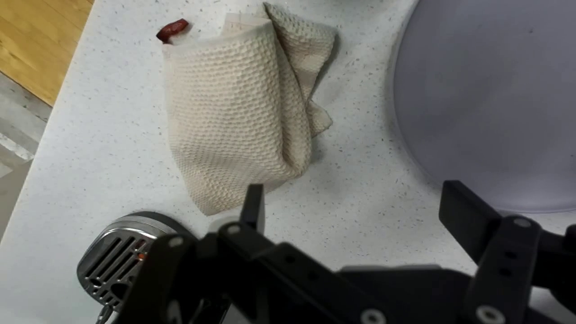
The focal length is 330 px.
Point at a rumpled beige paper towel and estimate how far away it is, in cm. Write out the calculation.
Pixel: (229, 113)
Opposite edges: (224, 20), (290, 179)
Apparent size = sqrt((290 - 224)^2 + (179 - 20)^2) = 172 px
True size ≈ 14.2 cm
Depth = focal length * true size / apparent size = 330 * 14.2 / 172 = 27.2 cm
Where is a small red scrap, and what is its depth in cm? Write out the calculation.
Pixel: (173, 30)
Opposite edges: (160, 40), (184, 19)
Apparent size = sqrt((184 - 160)^2 + (40 - 19)^2) = 32 px
True size ≈ 2.8 cm
Depth = focal length * true size / apparent size = 330 * 2.8 / 32 = 28.9 cm
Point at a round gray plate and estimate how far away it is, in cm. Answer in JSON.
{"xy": [485, 99], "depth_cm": 28.0}
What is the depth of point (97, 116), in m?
0.36
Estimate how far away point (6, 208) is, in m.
1.14
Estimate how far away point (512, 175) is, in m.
0.31
